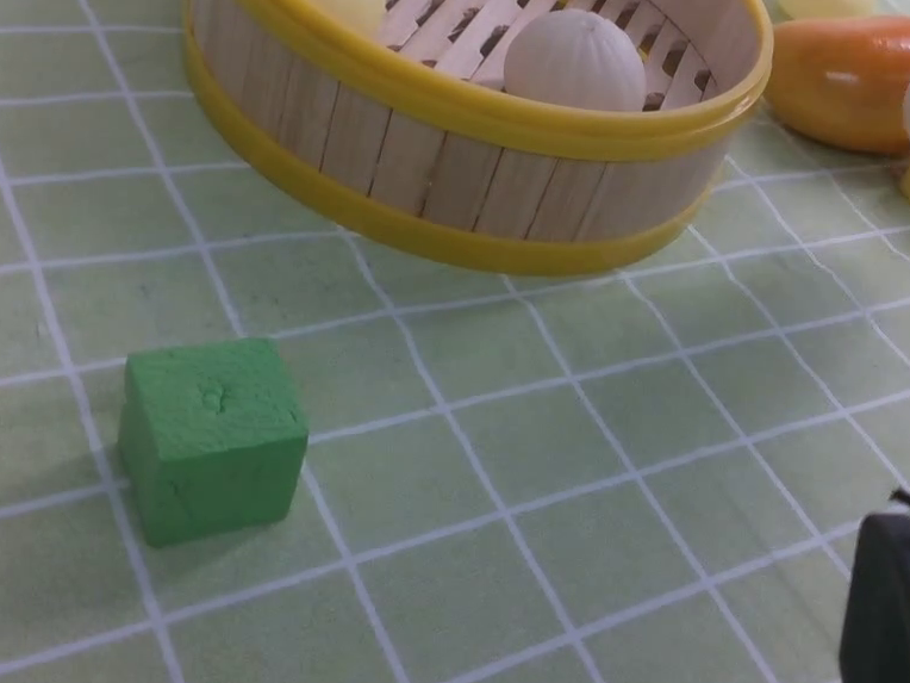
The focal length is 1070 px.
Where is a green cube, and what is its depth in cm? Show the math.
Pixel: (214, 421)
Edge pixels: (193, 347), (234, 530)
Size in pixels = sqrt((234 - 193)^2 + (530 - 347)^2) = 188 px
Real size ≈ 4.6 cm
Distance = focal length * real size / size in pixels = 1070 * 4.6 / 188 = 26.2 cm
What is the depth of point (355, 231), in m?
0.362
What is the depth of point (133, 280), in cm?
31.6
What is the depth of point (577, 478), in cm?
31.7
